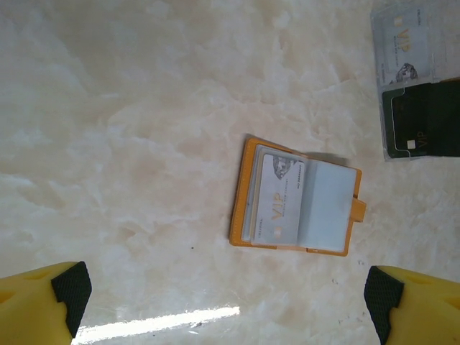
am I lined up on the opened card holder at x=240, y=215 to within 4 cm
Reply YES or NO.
NO.
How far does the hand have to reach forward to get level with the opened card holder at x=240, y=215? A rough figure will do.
Estimated 15 cm.
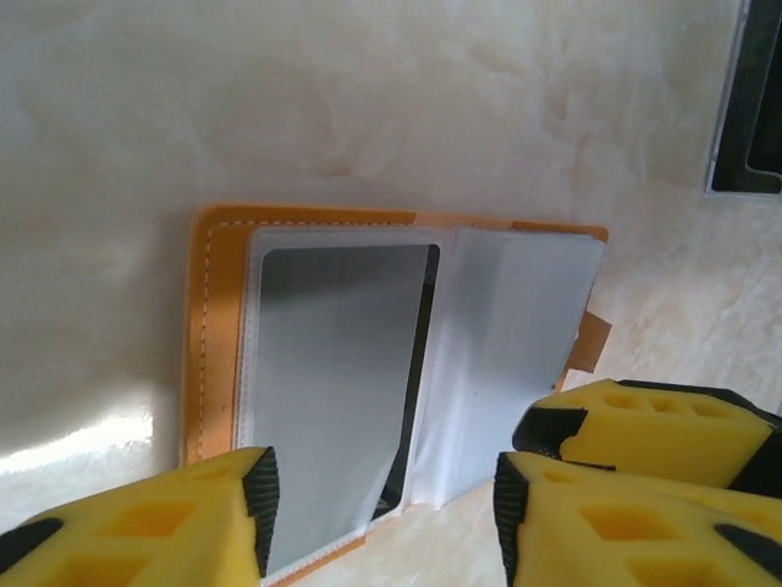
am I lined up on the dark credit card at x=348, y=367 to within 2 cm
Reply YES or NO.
YES.
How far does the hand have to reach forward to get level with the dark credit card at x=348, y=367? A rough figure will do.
Estimated 3 cm.
